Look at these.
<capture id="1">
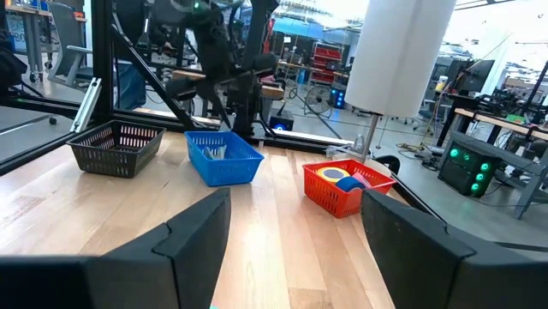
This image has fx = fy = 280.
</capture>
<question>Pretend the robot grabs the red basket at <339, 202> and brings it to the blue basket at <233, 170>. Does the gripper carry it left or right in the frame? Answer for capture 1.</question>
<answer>left</answer>
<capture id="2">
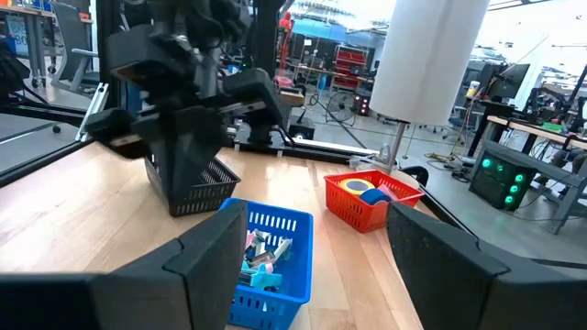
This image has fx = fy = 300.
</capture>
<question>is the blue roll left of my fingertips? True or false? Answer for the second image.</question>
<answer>false</answer>
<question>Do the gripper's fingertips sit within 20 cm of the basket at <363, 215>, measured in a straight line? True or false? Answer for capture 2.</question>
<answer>false</answer>
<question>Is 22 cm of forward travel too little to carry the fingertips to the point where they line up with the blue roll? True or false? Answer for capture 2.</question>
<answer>true</answer>
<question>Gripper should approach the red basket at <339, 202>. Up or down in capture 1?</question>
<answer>down</answer>
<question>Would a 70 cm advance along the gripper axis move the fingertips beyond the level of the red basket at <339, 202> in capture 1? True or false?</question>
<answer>true</answer>
